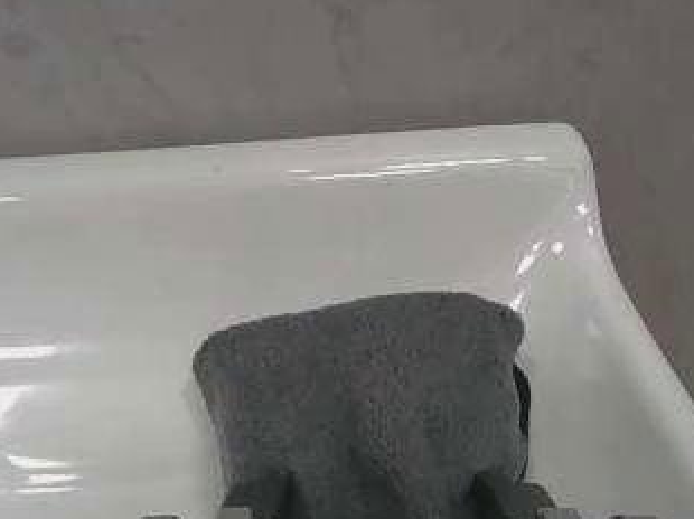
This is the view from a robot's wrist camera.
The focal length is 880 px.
> Going by depth from the camera, is the spot at pixel x=34, y=370 the nearer one relative to the spot at pixel x=607, y=142? Write 1 for yes and 0 for no.
1
> From this vantage point, how far off is the spot at pixel x=442, y=97? Use a full sentence.
Looking through the camera, the spot at pixel x=442, y=97 is about 30.8cm away.
> So how far away from us is the spot at pixel x=560, y=287 in this picture? Use a full sentence.
Along the camera's viewing axis, the spot at pixel x=560, y=287 is 28.2cm out.
> Camera distance of the spot at pixel x=260, y=121? Use a full sentence.
The spot at pixel x=260, y=121 lies at roughly 30.1cm from the camera.
> How far is the spot at pixel x=70, y=119 from me, looking through this camera? Use a full sentence.
The distance between the lens and the spot at pixel x=70, y=119 is 28.9cm.
